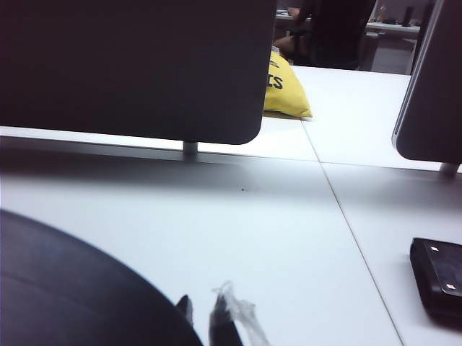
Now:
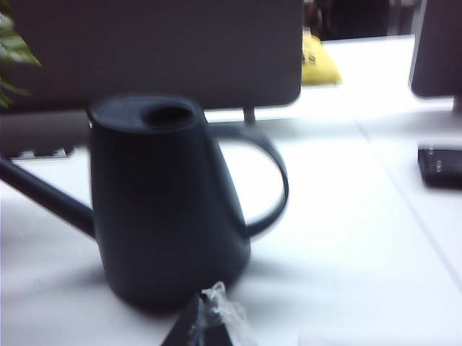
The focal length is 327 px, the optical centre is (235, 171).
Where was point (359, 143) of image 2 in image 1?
[331, 214]
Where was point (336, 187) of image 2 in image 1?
[296, 299]
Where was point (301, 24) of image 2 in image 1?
[271, 42]
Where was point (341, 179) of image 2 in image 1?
[305, 282]
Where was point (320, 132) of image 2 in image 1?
[281, 188]
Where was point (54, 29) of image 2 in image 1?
out of view
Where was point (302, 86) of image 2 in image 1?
[265, 117]
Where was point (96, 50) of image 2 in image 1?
out of view
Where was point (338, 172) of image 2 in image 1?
[301, 266]
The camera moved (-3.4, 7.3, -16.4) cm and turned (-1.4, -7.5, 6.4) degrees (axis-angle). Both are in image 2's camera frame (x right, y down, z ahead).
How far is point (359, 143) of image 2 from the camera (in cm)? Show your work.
In image 1: (331, 214)
Lens distortion: small
Corrected for the turn = (331, 214) rotated by (1.4, 7.5, -6.4) degrees = (383, 194)
Shift in y = 194 - 143 = 51 px
Pixels from centre = 194 - 171 = 23 px
Depth = (focal length * move down - pixels from centre * move ahead) / shift = (327 * 7.3 - 23 * (-16.4)) / 51 = (2387.1 - (-377.2)) / 51 = 2764.3 / 51 = 54.2 cm
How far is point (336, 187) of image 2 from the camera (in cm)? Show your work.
In image 1: (296, 299)
Lens distortion: small
Corrected for the turn = (296, 299) rotated by (1.4, 7.5, -6.4) degrees = (355, 284)
Shift in y = 284 - 187 = 97 px
Pixels from centre = 284 - 171 = 113 px
Depth = (focal length * move down - pixels from centre * move ahead) / shift = (327 * 7.3 - 113 * (-16.4)) / 97 = (2387.1 - (-1853.2)) / 97 = 4240.3 / 97 = 43.7 cm
